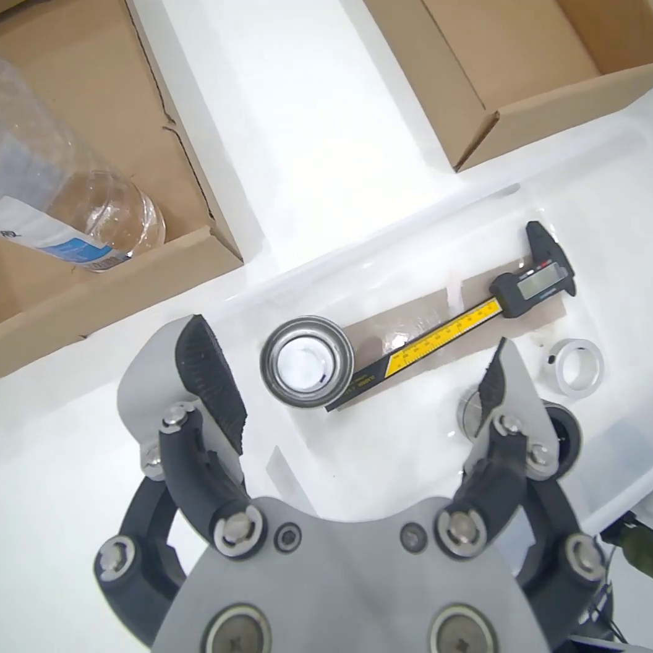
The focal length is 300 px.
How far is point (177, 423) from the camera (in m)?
0.08
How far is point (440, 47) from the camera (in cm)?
18.9
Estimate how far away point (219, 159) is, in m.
0.23
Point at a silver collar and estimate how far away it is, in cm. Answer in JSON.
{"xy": [560, 372], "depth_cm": 23.8}
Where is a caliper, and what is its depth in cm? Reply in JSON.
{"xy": [470, 322], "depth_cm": 23.6}
